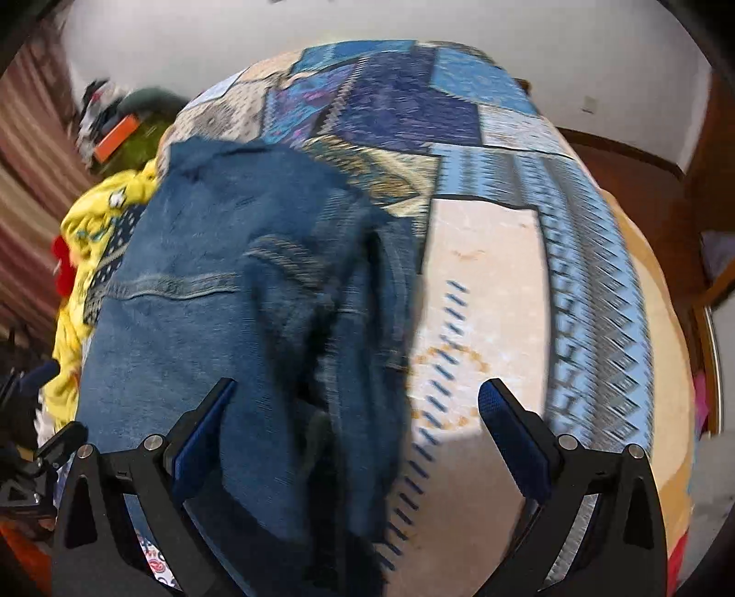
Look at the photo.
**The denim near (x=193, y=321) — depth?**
I'd estimate 0.134 m.

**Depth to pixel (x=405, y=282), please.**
Maybe 0.170 m.

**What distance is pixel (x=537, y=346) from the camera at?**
About 0.148 m.

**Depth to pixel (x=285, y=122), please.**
That's 0.374 m.

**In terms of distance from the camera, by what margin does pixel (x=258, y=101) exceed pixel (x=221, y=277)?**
The gap is 0.280 m.

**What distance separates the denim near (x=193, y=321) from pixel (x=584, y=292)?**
Roughly 0.247 m in a straight line.

